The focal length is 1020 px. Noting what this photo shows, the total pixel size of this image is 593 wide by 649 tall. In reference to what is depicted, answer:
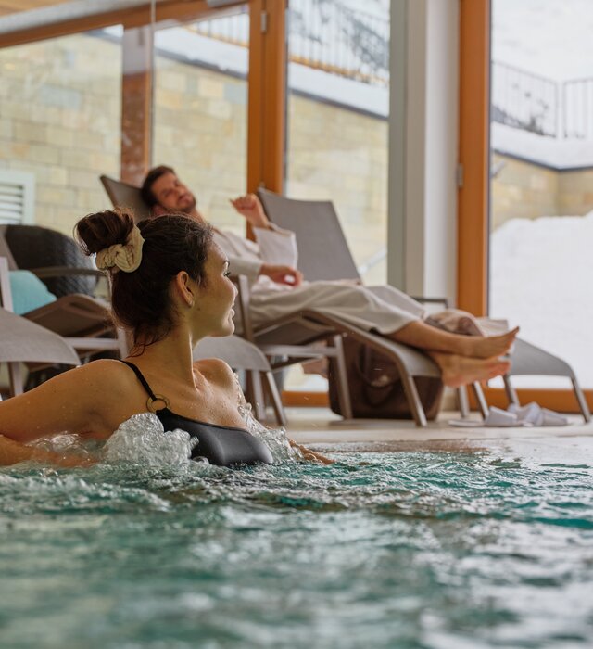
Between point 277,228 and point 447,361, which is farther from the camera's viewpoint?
point 277,228

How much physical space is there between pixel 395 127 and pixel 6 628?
5.50 m

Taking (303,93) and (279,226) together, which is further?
(303,93)

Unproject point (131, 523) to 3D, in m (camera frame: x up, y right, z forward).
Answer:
(-0.27, -0.23, 1.39)

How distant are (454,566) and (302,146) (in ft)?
18.6

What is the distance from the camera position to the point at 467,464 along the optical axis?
234 cm

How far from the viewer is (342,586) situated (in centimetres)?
106

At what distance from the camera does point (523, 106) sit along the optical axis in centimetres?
596

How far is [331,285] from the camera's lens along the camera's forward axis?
14.4 feet

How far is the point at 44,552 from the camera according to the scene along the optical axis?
1.20 meters

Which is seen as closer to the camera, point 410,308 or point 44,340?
point 44,340

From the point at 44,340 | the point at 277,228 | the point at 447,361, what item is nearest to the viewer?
the point at 44,340

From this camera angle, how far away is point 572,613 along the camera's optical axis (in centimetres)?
98

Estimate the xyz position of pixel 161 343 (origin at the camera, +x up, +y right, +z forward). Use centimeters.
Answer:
(-4, -27, 204)

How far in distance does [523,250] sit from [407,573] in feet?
16.6

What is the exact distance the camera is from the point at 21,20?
6695 millimetres

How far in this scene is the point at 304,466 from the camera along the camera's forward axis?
7.09ft

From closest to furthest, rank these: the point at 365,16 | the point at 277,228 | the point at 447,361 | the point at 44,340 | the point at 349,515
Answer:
the point at 349,515
the point at 44,340
the point at 447,361
the point at 277,228
the point at 365,16

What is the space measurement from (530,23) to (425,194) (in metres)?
1.16

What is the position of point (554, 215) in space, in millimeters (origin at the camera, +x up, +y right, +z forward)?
(629, 1492, 5887)

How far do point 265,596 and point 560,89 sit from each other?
5316mm

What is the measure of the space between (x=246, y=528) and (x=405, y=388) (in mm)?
2717

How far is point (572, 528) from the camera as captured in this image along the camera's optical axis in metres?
1.48
